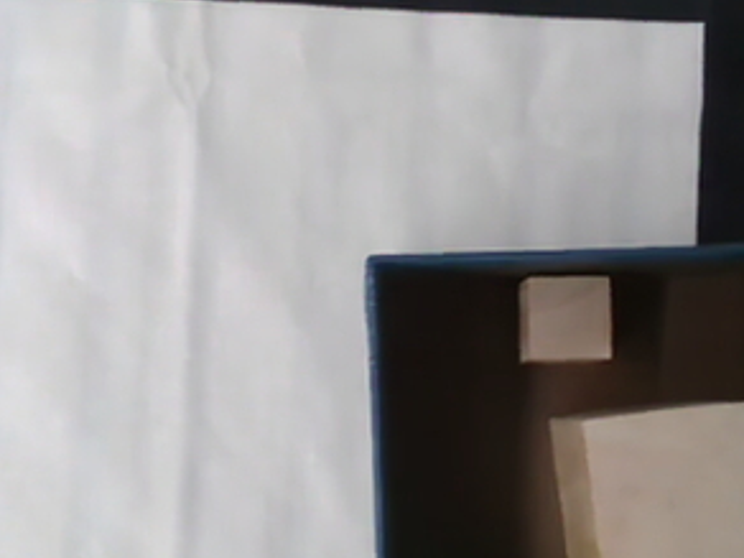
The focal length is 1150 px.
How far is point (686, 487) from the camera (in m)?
0.375
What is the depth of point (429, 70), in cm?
44.2
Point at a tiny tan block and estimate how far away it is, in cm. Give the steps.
Location: (564, 299)
Opposite edges: (521, 318), (610, 318)
Span in the image = 610 - 521 = 89 px
Actual span ≈ 3.2 cm
Depth = focal length * actual span / span in the image = 1150 * 3.2 / 89 = 41.3 cm
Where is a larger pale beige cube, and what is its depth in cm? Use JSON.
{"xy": [661, 470], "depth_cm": 37.5}
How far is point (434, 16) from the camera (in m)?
0.443
